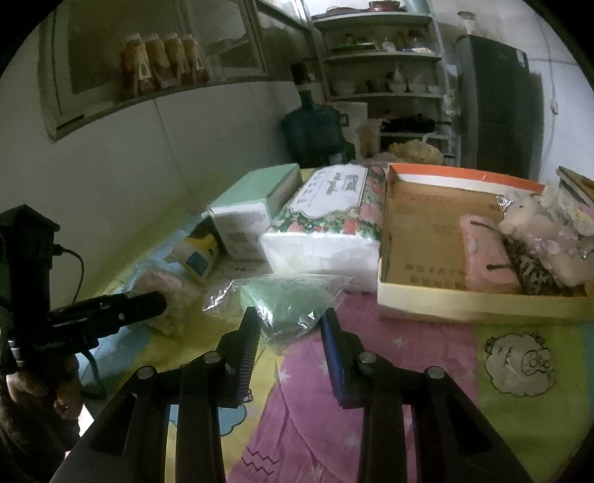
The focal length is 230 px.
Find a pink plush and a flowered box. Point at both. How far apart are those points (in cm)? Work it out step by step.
Pink plush: at (485, 267), depth ≈ 12.4 cm
Flowered box: at (329, 230), depth ≈ 14.0 cm
Difference across the image ≈ 12.2 cm
Depth difference = 14.0 − 12.4 = 1.6 cm
Total distance = √(difference across the image² + depth difference²) = √(12.2² + 1.6²) = 12.3 cm
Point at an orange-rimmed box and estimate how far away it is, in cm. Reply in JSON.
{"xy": [426, 198], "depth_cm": 24.6}
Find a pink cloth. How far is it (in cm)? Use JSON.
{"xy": [304, 438], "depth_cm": 9.5}
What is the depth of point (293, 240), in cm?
15.0
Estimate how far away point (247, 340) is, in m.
0.090
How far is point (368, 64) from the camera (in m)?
1.373
